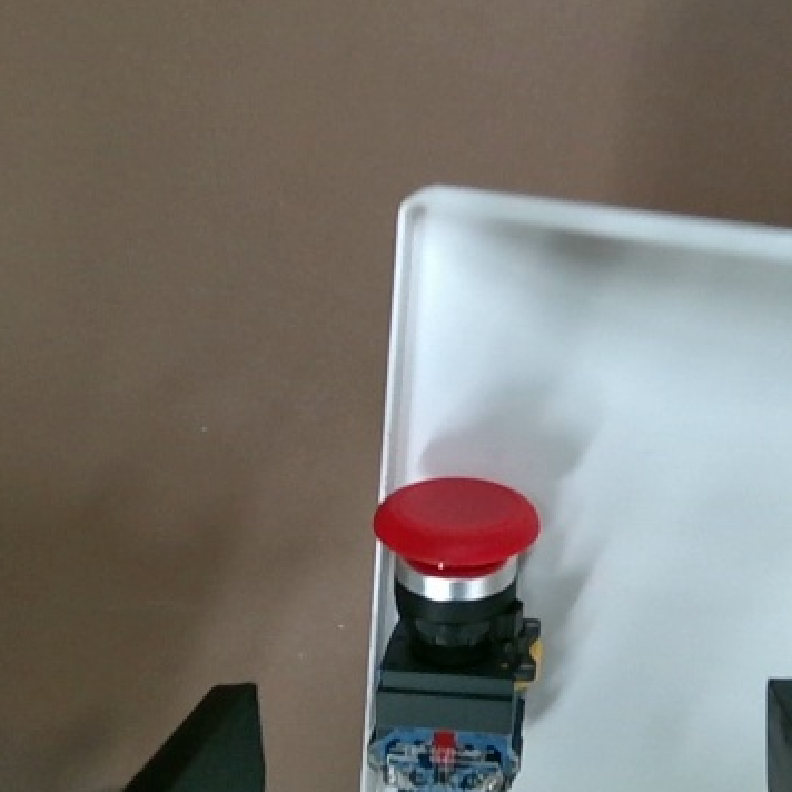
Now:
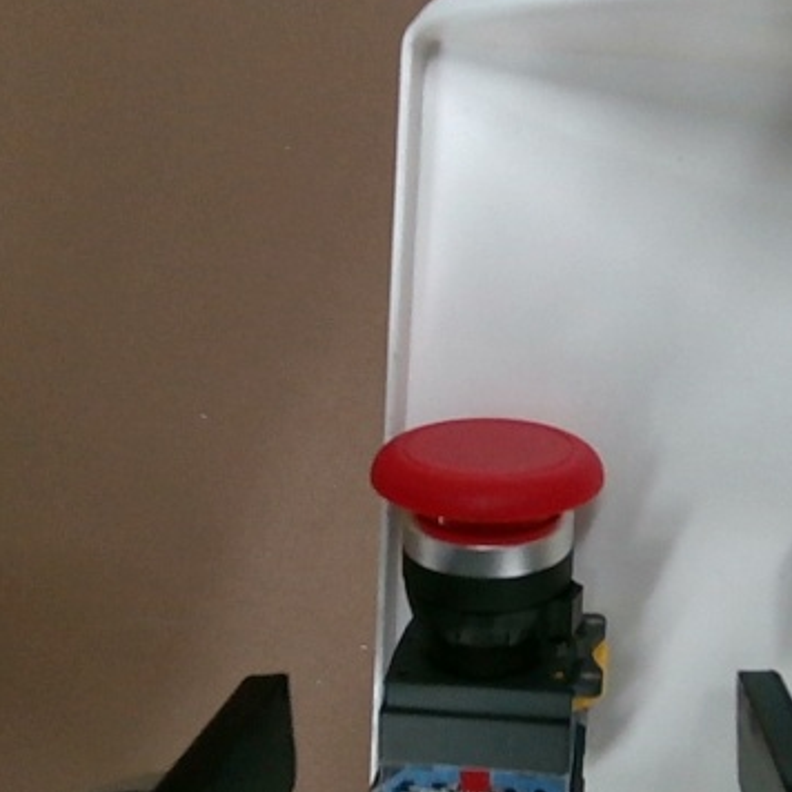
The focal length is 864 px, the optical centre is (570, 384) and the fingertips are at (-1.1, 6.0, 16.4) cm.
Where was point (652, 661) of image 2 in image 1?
[574, 653]
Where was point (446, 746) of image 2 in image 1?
[423, 715]
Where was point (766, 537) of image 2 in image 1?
[658, 565]
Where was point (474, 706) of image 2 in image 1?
[445, 687]
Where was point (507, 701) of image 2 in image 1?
[468, 684]
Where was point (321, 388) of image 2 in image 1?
[307, 408]
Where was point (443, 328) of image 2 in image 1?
[426, 412]
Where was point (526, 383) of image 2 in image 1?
[485, 452]
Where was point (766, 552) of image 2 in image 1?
[658, 575]
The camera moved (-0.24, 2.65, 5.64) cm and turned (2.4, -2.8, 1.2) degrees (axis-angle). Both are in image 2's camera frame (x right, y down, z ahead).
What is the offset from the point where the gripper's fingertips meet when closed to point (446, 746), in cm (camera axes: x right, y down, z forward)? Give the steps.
Same point in image 1: (423, 715)
Lens distortion: small
Without the rotation = (423, 715) rotated by (-2.4, 2.8, -1.2) degrees = (471, 757)
Parallax in x = 471 - 446 = 25 px
Pixels from centre = 471 - 570 = -99 px
Depth = (focal length * move right - pixels from centre * move ahead) / parallax = (864 * (-0.24) - (-99) * 5.64) / 25 = (-207.36 - (-558.36)) / 25 = 351 / 25 = 14.0 cm
Right of the camera = (x - centre x) * depth / focal length = (446 - 570) * 14.0 / 864 = -2.0 cm
Down from the camera = (y - centre y) * depth / focal length = (746 - 384) * 14.0 / 864 = 5.9 cm
From the fingertips = (right, down, depth) - fingertips = (-2.0, 5.9, 14.0) - (-1.1, 6.0, 16.4) = (-0.9, -0.1, -2.4) cm
Is that point where the fingertips would close? yes
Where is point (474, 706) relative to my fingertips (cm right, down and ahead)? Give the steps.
Same point in image 1: (445, 687)
Lens distortion: small
Without the rotation = (445, 687) rotated by (-2.4, 2.8, -1.2) degrees = (493, 729)
Parallax in y = 729 - 706 = 23 px
Pixels from centre = 729 - 384 = 345 px
Depth = (focal length * move down - pixels from centre * move ahead) / parallax = (864 * 2.65 - 345 * 5.64) / 23 = (2289.6 - 1945.8) / 23 = 343.8 / 23 = 14.9 cm
Right of the camera = (x - centre x) * depth / focal length = (474 - 570) * 14.9 / 864 = -1.7 cm
Down from the camera = (y - centre y) * depth / focal length = (706 - 384) * 14.9 / 864 = 5.6 cm
From the fingertips = (right, down, depth) - fingertips = (-1.7, 5.6, 14.9) - (-1.1, 6.0, 16.4) = (-0.6, -0.4, -1.5) cm
Is that point where the fingertips would close? yes
